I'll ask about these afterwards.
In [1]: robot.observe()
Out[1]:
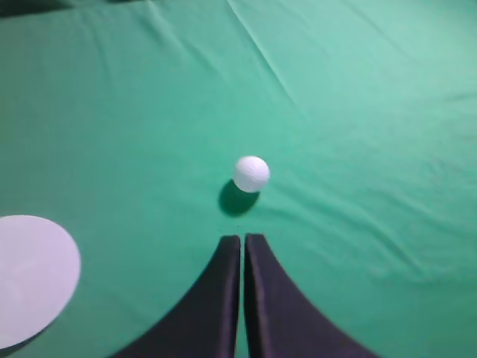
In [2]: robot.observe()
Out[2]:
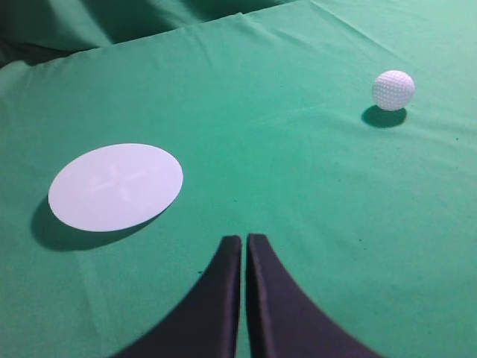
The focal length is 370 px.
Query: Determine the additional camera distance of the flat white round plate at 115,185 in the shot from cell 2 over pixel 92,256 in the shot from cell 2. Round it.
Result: 5 centimeters.
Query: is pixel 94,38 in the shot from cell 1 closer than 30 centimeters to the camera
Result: No.
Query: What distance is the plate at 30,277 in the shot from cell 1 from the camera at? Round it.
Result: 33 centimeters.
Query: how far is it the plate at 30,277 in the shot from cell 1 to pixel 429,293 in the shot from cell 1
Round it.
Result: 38 centimeters.
